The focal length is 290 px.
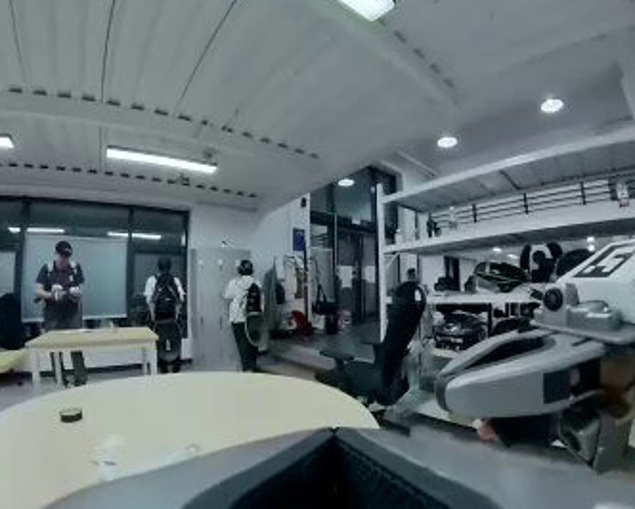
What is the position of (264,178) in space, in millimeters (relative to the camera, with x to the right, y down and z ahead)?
(-860, -1241, 4705)

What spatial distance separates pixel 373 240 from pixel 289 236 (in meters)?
2.29

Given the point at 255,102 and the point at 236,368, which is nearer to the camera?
the point at 255,102

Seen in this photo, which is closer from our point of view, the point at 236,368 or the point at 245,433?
the point at 245,433

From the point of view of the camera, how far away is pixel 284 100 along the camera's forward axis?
2.77 m

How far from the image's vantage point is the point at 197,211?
16.406ft

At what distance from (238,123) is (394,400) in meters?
3.16

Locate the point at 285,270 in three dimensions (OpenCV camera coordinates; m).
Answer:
(-0.605, 0.304, 5.499)

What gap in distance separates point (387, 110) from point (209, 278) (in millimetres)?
3384

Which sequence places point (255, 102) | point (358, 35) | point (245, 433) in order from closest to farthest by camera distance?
point (245, 433) < point (358, 35) < point (255, 102)

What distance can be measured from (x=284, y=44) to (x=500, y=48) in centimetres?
170.6

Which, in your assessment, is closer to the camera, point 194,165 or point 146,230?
point 194,165

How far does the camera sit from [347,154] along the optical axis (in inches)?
153.31

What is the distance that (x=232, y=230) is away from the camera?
5275 millimetres

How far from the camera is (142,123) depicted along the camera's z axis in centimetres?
266.8

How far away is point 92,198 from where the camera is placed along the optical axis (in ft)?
13.09

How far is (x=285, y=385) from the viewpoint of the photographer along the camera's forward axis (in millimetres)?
934

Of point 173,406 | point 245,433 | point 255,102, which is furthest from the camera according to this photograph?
point 255,102

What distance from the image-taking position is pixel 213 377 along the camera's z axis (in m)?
1.04

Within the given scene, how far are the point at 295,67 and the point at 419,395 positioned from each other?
10.020 ft

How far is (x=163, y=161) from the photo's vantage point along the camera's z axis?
3061 millimetres

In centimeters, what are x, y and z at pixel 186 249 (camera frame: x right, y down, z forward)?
(-229.0, -11.5, 488.9)

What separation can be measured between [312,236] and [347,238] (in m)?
0.91
